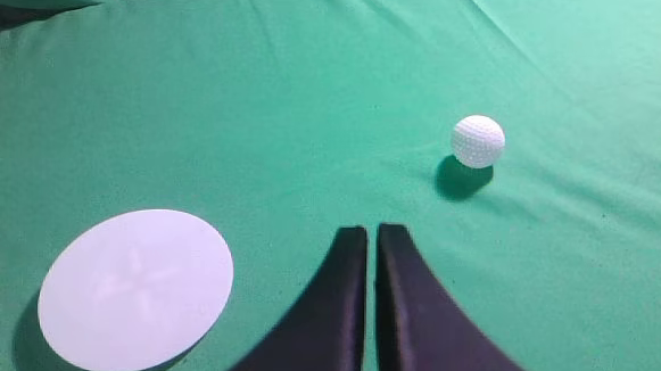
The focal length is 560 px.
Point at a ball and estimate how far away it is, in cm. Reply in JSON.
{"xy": [479, 139], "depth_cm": 40.9}
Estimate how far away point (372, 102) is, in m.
0.50
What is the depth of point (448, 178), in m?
0.43
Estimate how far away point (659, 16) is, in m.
0.57
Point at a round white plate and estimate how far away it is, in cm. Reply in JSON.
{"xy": [138, 288], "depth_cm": 36.9}
